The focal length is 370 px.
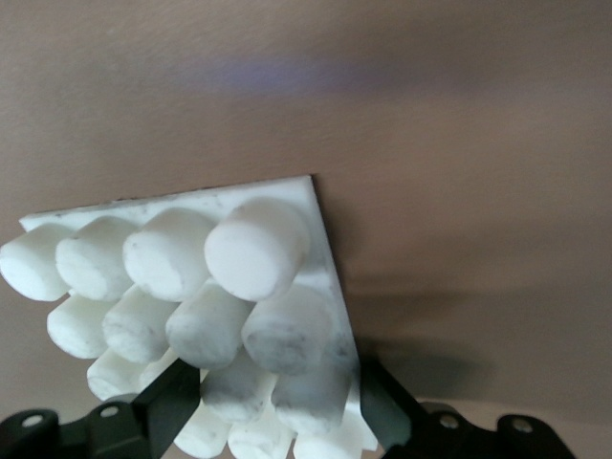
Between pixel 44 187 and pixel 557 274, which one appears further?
pixel 44 187

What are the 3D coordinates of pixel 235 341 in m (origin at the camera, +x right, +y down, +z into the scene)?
(-0.024, 0.037, 0.122)

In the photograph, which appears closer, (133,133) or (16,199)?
(133,133)

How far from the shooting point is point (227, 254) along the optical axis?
9.7 centimetres

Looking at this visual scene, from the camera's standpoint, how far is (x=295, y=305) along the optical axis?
0.112 m

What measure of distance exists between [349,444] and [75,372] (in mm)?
172

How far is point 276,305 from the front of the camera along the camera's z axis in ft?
0.365

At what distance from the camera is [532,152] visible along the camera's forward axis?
8.6 cm

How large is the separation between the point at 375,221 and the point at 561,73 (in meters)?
0.055

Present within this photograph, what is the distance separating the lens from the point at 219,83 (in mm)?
100

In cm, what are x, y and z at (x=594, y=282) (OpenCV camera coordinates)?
(7.6, 1.4, 9.7)

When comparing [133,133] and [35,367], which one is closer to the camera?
[133,133]

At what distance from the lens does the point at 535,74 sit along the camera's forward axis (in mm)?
78

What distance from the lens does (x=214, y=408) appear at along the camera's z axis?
0.136 m

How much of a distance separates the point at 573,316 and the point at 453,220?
0.149 feet

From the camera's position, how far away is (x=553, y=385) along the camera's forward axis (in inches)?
4.66

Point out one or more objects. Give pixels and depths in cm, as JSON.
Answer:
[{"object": "plate", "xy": [326, 270], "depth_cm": 11.5}]

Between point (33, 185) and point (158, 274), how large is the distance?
0.079m
